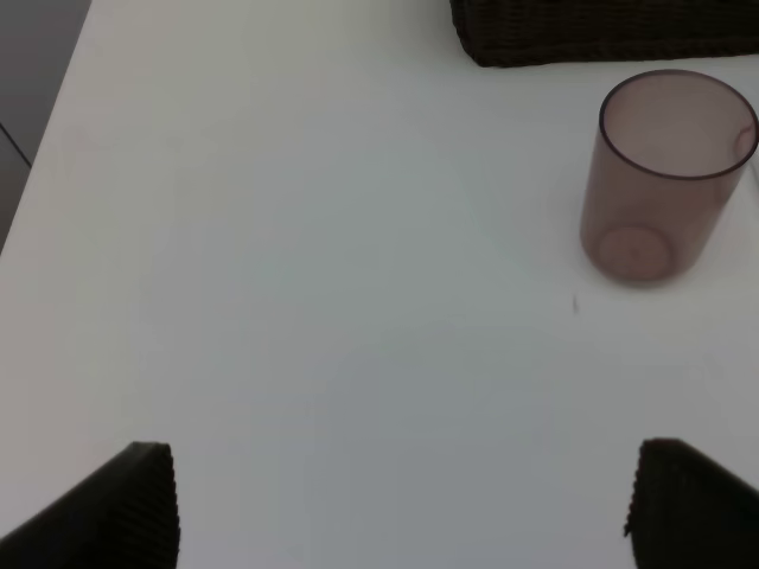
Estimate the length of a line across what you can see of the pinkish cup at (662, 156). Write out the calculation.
True span ≈ 11.0 cm
Edges: (601, 273), (706, 75)
Span in the image = √((706 − 601)² + (273 − 75)²) = 224 px
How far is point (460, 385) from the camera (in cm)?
36.9
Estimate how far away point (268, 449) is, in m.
0.36
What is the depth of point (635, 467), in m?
0.34
